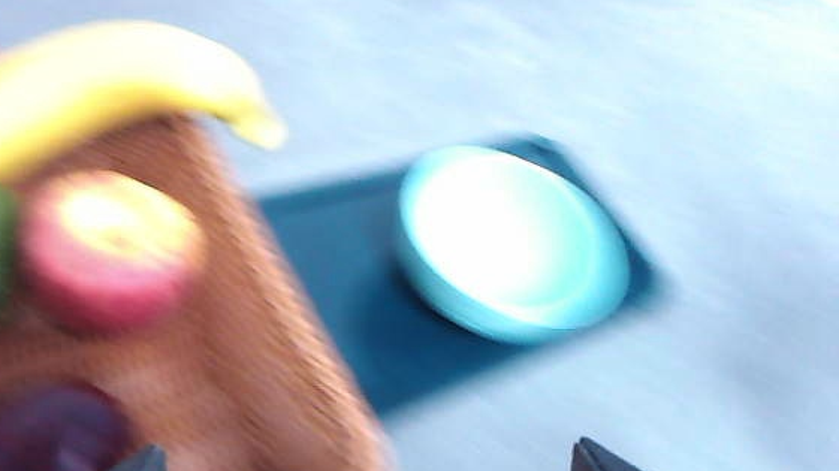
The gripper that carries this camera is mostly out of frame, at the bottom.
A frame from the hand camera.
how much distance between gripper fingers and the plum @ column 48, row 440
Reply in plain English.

16.7 centimetres, roughly.

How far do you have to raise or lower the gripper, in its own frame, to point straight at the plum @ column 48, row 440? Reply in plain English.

You'd move 6.1 centimetres down.

